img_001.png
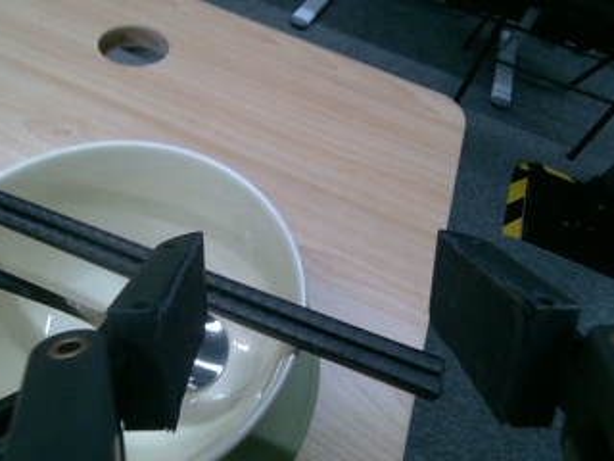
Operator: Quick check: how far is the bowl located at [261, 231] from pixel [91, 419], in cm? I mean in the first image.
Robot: 11.2 centimetres
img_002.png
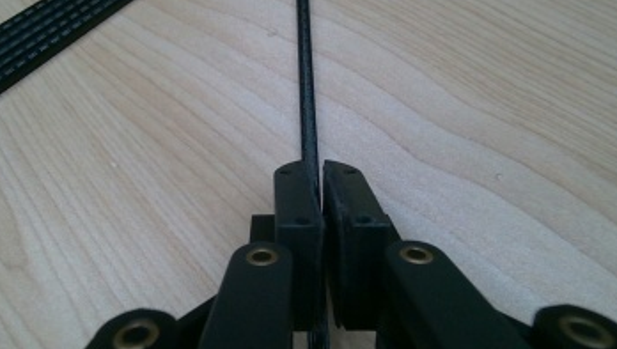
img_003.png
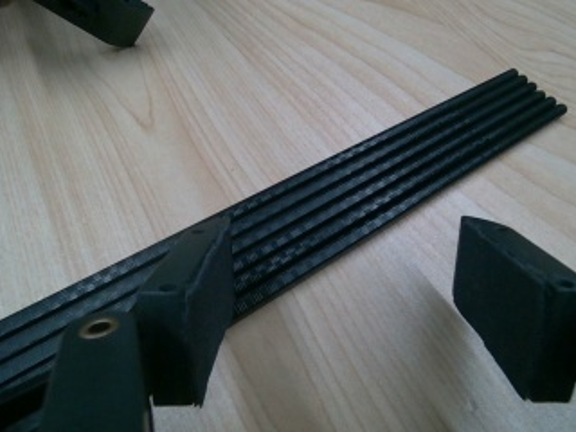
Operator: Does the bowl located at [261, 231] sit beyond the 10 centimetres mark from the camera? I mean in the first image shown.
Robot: yes
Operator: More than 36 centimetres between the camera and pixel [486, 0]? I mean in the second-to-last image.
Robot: no
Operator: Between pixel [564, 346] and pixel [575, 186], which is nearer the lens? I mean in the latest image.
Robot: pixel [564, 346]
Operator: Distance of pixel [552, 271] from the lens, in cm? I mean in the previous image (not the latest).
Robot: 10.8 centimetres
